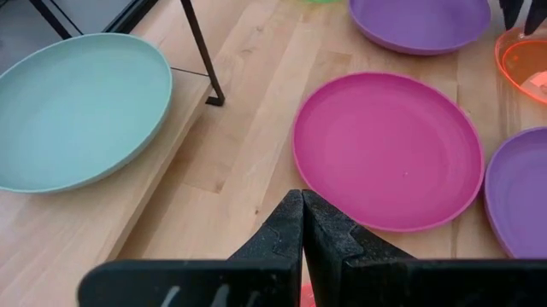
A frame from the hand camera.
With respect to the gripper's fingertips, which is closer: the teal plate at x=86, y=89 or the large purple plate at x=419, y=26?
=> teal plate
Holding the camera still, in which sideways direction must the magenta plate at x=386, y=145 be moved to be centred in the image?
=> left
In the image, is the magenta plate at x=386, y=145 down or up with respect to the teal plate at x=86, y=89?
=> down
